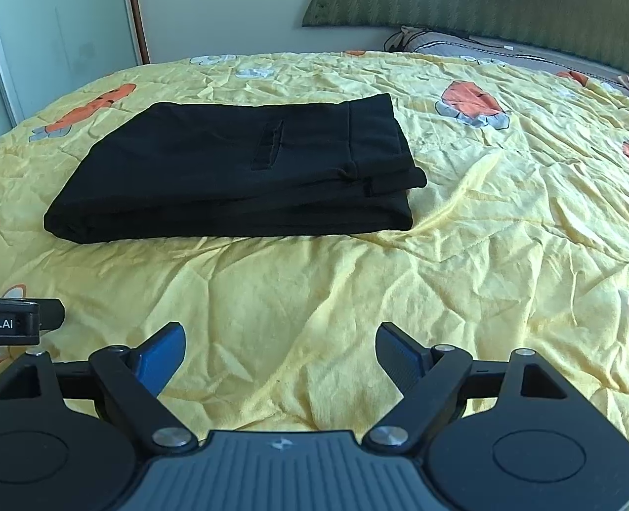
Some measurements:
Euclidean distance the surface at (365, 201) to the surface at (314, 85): 33 cm
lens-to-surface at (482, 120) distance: 38 cm
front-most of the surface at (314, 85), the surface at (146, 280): the surface at (146, 280)
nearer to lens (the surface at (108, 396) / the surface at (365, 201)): the surface at (108, 396)
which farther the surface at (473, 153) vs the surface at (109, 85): the surface at (109, 85)
